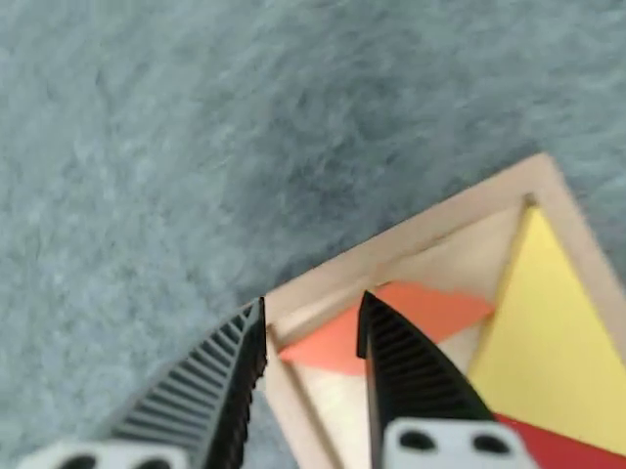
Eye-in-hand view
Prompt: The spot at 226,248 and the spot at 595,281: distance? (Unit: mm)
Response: Best guess: 117 mm.

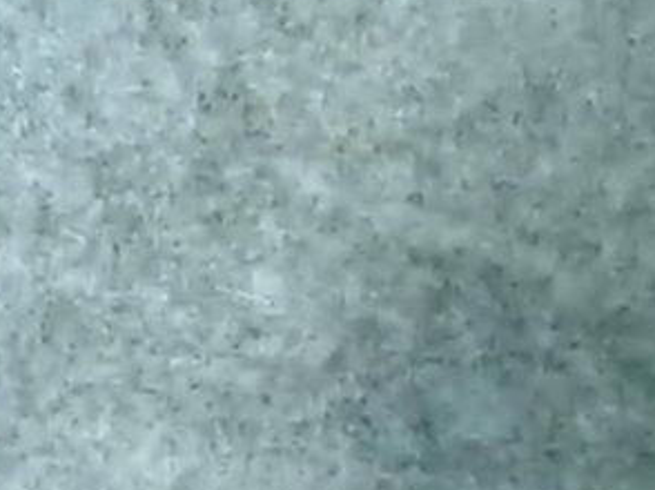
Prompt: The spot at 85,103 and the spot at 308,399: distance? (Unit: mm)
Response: Best guess: 48 mm.

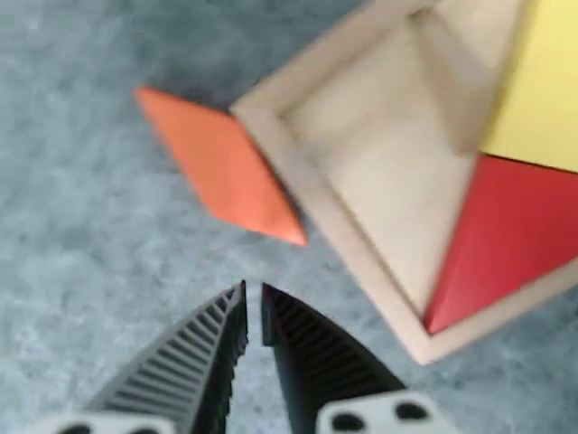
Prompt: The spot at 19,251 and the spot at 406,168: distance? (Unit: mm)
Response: Best guess: 143 mm.

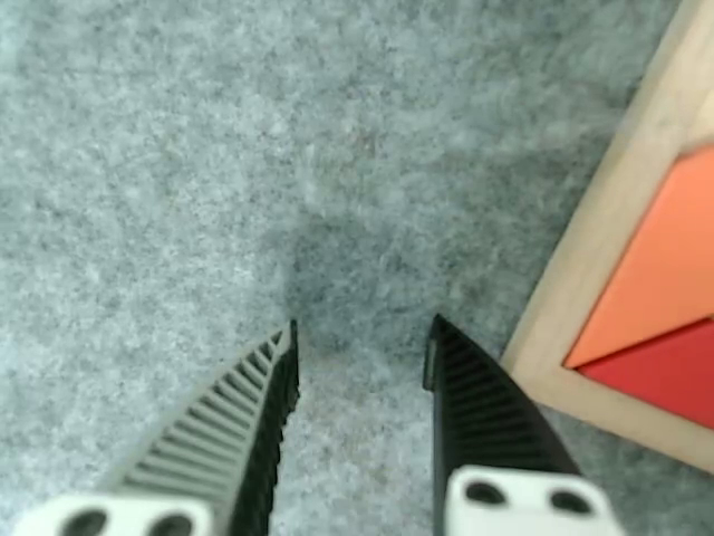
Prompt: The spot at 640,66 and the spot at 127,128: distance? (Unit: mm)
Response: Best guess: 106 mm.

